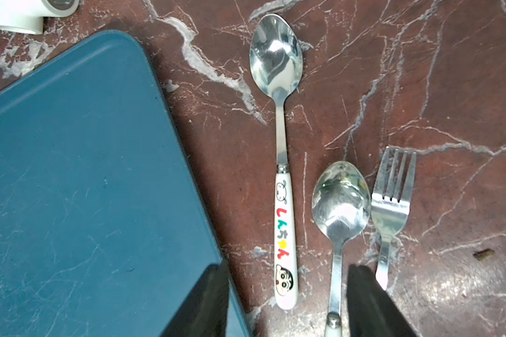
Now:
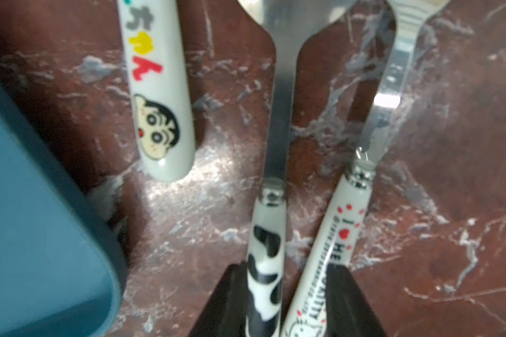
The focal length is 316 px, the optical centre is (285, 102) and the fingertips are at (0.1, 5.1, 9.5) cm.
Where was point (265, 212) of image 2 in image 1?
[331, 332]
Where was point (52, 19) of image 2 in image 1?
[245, 230]
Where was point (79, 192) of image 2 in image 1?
[245, 312]
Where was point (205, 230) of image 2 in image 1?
out of view
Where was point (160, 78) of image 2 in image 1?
[288, 258]
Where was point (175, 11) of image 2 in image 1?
[294, 231]
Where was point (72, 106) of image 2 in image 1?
[245, 269]
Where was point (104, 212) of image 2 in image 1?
[251, 327]
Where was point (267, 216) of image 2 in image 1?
[332, 334]
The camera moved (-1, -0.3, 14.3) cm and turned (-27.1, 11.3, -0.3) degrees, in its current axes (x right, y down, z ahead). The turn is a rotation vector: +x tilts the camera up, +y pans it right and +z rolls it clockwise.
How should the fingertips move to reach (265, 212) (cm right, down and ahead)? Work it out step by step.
In image 1: (331, 332)
Lens distortion: small, but non-square pixels can throw off triangulation
Estimated depth ~ 9.9 cm
Right of the camera ~ -0.6 cm
Down from the camera ~ 3.2 cm
From the fingertips = (right, down, depth) - fingertips = (-0.6, 3.2, 9.9) - (0.1, 5.1, 9.5) = (-0.7, -1.9, 0.4) cm
Would closing now pinch that exact spot? maybe
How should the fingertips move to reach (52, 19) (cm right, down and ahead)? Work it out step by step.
In image 1: (245, 230)
Lens distortion: small
With the camera's turn undone = (245, 230) rotated by (27.1, -11.3, 0.3) degrees = (183, 75)
Shift in x = 183 - 52 = 131 px
Pixels from centre = 183 - 285 = -102 px
Depth = (focal length * move right - pixels from centre * move ahead) / shift = (316 * (-1) - (-102) * 14.3) / 131 = (-316 - (-1458.6)) / 131 = 1142.6 / 131 = 8.7 cm
Right of the camera ~ -6.4 cm
Down from the camera ~ -2.1 cm
From the fingertips = (right, down, depth) - fingertips = (-6.4, -2.1, 8.7) - (0.1, 5.1, 9.5) = (-6.5, -7.2, -0.8) cm
Would closing now pinch that exact spot? no
